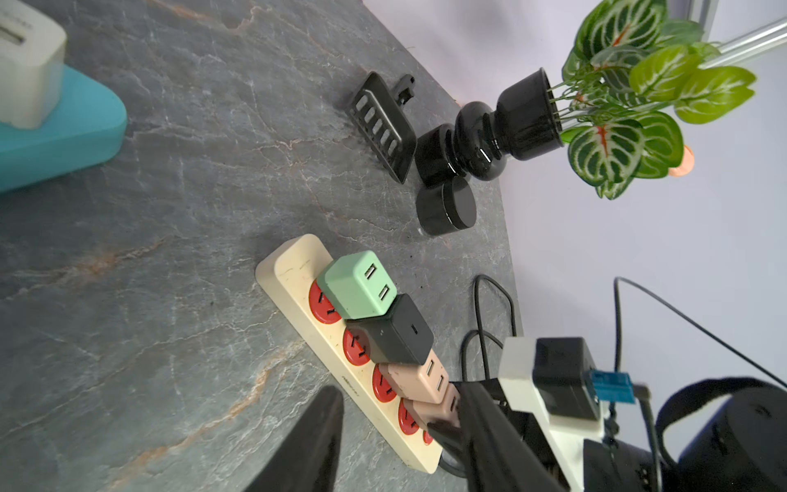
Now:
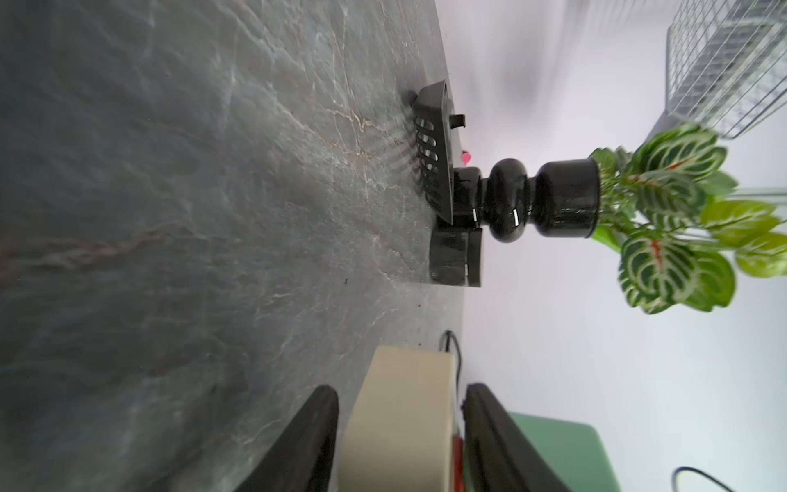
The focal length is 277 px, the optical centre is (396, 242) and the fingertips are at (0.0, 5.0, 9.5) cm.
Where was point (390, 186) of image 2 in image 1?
[337, 175]
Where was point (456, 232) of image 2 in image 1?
[439, 186]
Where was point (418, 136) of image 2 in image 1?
[366, 125]
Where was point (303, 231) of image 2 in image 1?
[252, 223]
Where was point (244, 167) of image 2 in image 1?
[200, 201]
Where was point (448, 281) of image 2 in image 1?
[440, 230]
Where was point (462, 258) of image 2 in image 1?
[442, 207]
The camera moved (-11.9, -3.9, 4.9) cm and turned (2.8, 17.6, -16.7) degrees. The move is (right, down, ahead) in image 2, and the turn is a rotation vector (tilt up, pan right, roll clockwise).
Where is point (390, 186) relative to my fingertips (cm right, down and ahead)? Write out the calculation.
Match in image 1: (337, 175)
Lens distortion: small
Corrected for the turn = (337, 175) rotated by (-2.8, -17.6, 16.7) degrees = (265, 154)
Shift in x = 265 − 390 = -125 px
Pixels from centre = 265 − 396 = -131 px
Depth = (focal length × move right − pixels from centre × move ahead) ÷ shift = (277 × (-11.9) − (-131) × 4.9) ÷ (-125) = (-3296.3 − (-641.9)) ÷ (-125) = -2654.4 ÷ (-125) = 21.2 cm
Right of the camera ≈ -0.5 cm
Down from the camera ≈ -4.0 cm
From the fingertips = (right, down, depth) − fingertips = (-0.5, -4.0, 21.2) − (0.0, 5.0, 9.5) = (-0.5, -9.0, 11.7) cm
Is that point where the fingertips would close? no
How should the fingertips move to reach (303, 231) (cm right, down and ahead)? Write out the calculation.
Match in image 1: (252, 223)
Lens distortion: small
Corrected for the turn = (252, 223) rotated by (-2.8, -17.6, 16.7) degrees = (135, 169)
Shift in x = 135 − 303 = -168 px
Pixels from centre = 135 − 396 = -261 px
Depth = (focal length × move right − pixels from centre × move ahead) ÷ shift = (277 × (-11.9) − (-261) × 4.9) ÷ (-168) = (-3296.3 − (-1278.9)) ÷ (-168) = -2017.4 ÷ (-168) = 12.0 cm
Right of the camera = (x − centre x) × depth ÷ focal length = (303 − 396) × 12.0 ÷ 277 = -4.0 cm
Down from the camera = (y − centre y) × depth ÷ focal length = (231 − 242) × 12.0 ÷ 277 = -0.5 cm
From the fingertips = (right, down, depth) − fingertips = (-4.0, -0.5, 12.0) − (0.0, 5.0, 9.5) = (-4.0, -5.5, 2.5) cm
Is that point where the fingertips would close? no
